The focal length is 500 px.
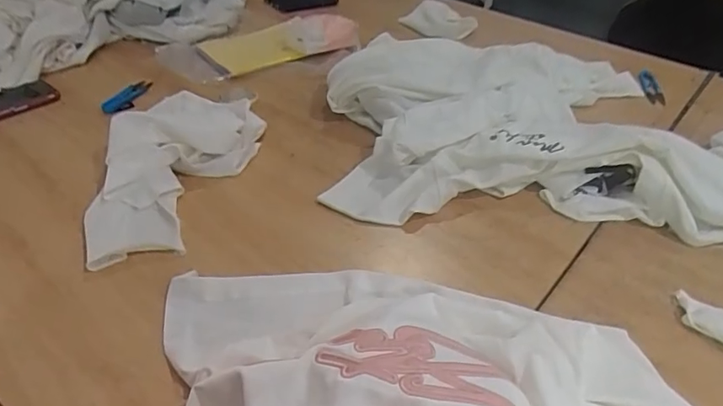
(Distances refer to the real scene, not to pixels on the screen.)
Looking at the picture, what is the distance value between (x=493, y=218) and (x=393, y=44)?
0.389 m

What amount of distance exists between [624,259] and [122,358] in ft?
1.825

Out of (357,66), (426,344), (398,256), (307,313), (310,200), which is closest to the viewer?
(426,344)

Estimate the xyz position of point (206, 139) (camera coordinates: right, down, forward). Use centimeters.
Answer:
(-21.3, -8.8, 69.5)

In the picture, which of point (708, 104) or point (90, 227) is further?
point (708, 104)

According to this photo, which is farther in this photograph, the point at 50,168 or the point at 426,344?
the point at 50,168

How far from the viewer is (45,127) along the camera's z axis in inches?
31.39

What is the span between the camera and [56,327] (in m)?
0.508

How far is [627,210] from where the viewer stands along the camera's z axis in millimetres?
641

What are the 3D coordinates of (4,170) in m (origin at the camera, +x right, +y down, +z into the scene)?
(-0.508, -0.046, 0.719)

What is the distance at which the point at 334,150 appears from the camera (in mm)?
761

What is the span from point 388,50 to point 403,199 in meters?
0.315

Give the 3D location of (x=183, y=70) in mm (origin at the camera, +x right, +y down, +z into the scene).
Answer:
(-355, -265, 1006)

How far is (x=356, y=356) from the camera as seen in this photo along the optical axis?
1.302 feet

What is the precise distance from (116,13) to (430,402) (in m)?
1.061

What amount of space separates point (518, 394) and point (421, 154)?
1.163 feet

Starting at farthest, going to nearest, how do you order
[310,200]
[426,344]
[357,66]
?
1. [357,66]
2. [310,200]
3. [426,344]

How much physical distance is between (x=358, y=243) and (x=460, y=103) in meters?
0.282

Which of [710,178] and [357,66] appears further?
[357,66]

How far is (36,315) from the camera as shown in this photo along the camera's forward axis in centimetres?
52.1

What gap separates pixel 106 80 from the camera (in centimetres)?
95.7

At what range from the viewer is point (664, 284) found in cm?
56.7

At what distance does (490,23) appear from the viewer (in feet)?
3.733
